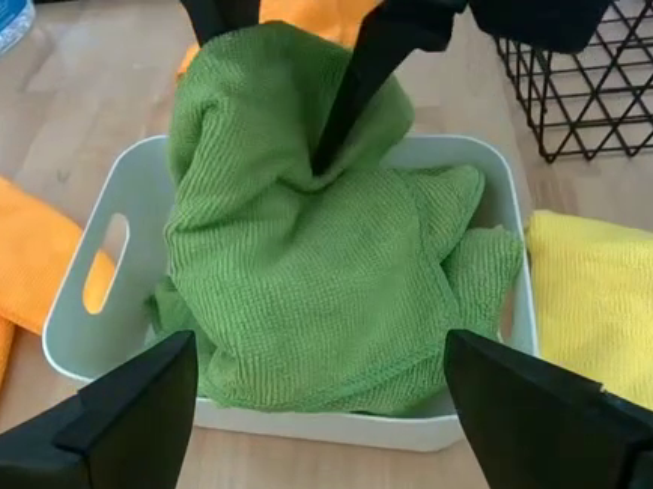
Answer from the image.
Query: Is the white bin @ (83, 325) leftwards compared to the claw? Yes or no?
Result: Yes
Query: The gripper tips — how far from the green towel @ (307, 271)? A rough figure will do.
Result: It measures 8 cm.
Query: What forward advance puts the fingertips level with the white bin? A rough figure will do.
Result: Approx. 12 cm.
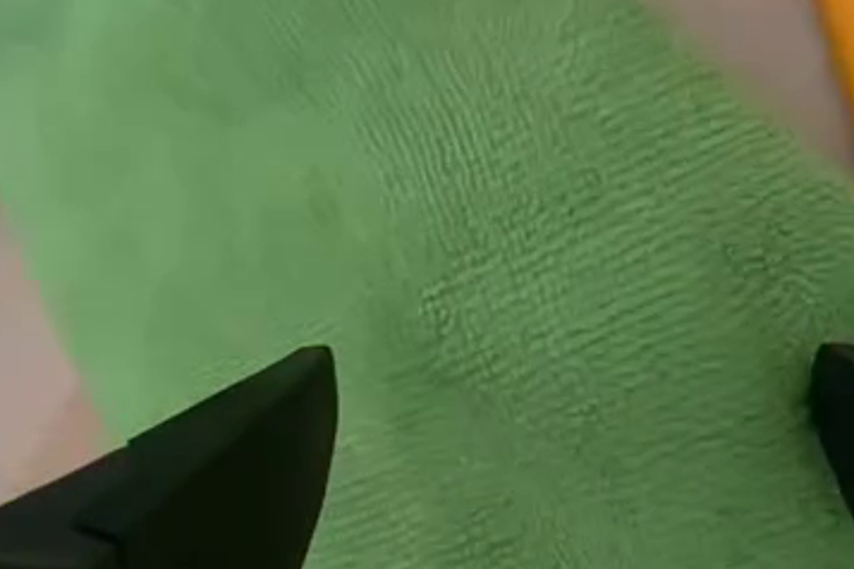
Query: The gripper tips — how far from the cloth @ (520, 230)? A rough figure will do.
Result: It measures 3 cm.
